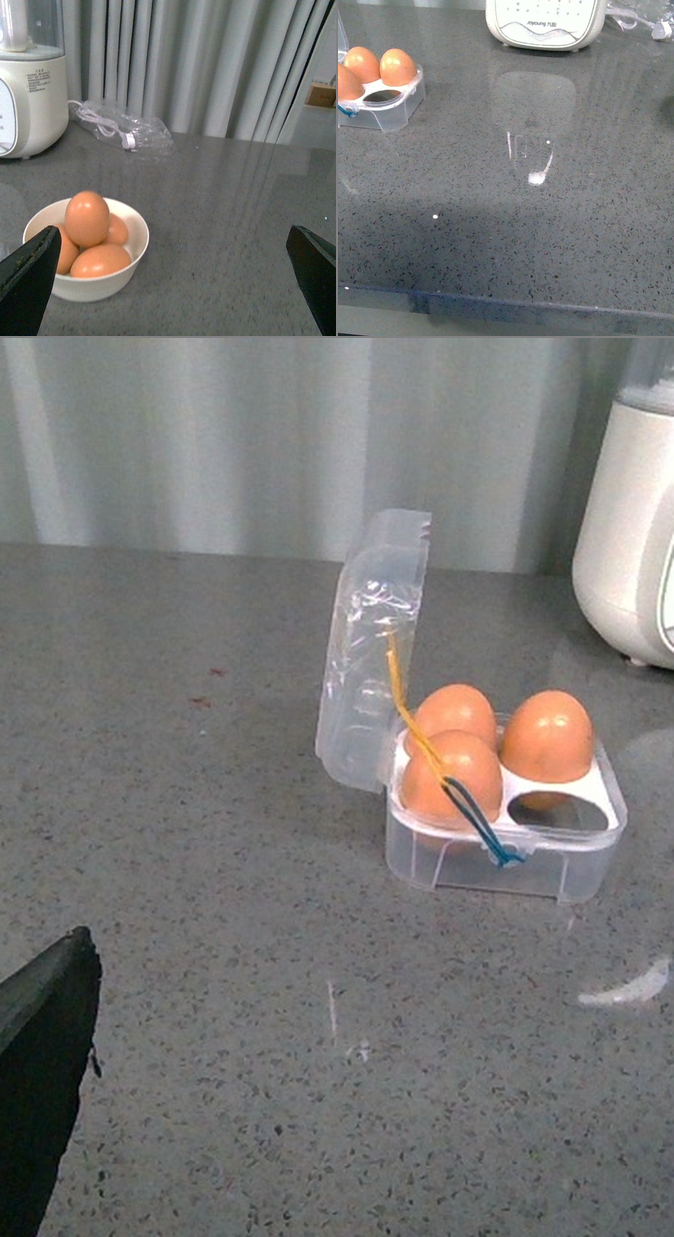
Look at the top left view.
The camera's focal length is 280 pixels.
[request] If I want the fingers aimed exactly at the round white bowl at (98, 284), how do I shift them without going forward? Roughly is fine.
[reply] Left: 48 mm; down: 124 mm
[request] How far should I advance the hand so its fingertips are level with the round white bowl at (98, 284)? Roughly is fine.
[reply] About 75 mm
